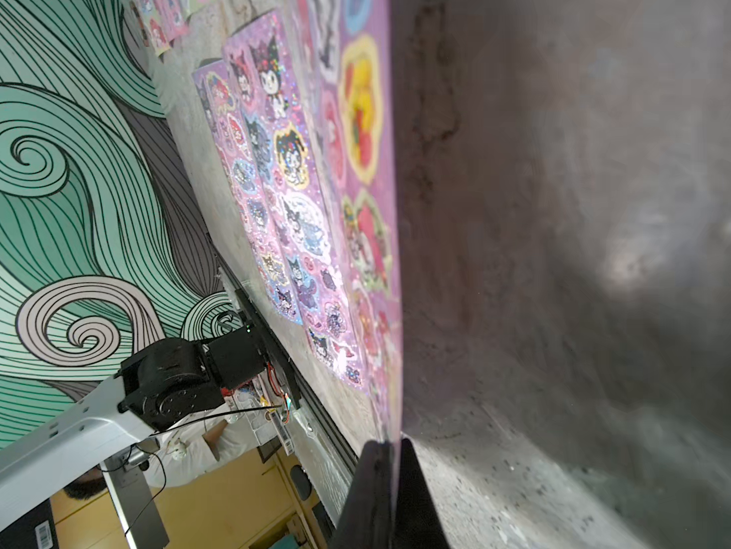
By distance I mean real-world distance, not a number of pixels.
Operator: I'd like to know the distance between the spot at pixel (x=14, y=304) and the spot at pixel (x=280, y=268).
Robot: about 60.4 centimeters
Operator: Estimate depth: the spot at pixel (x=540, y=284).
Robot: about 6.7 centimeters
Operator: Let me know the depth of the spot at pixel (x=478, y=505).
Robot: about 13.0 centimeters
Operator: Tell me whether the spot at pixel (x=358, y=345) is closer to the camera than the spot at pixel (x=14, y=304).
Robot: yes
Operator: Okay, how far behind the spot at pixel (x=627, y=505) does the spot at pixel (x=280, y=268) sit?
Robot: about 16.9 centimeters
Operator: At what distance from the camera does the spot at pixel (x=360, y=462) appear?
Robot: about 8.6 centimeters
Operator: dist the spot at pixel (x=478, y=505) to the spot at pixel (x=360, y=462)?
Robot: about 7.4 centimeters
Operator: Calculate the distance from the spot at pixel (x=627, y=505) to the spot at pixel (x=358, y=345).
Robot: about 12.2 centimeters
